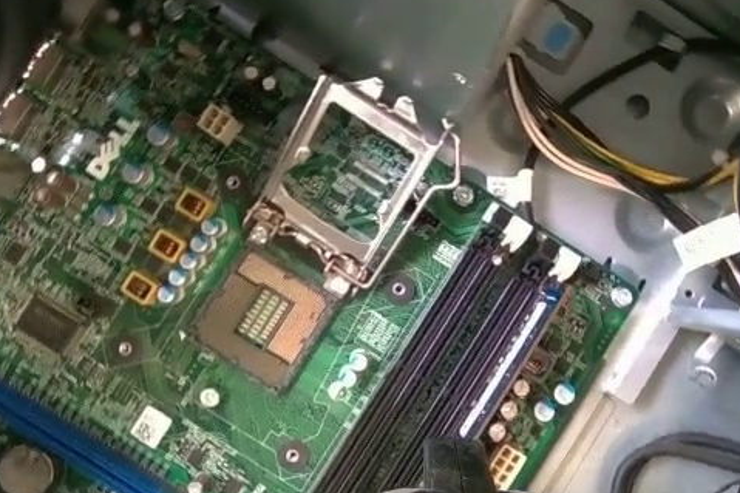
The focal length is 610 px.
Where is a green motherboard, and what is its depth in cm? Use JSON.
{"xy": [104, 280], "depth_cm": 23.1}
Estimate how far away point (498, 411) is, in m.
0.222
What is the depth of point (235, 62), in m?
0.233
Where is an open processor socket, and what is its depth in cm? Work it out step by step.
Pixel: (280, 311)
Edge pixels: (218, 291), (309, 348)
Size in the image = sqrt((309 - 218)^2 + (348 - 291)^2) = 107 px
Actual size: about 4.1 cm
Depth = focal length * actual size / size in the image = 610 * 4.1 / 107 = 23.4 cm
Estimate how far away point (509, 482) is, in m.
0.222
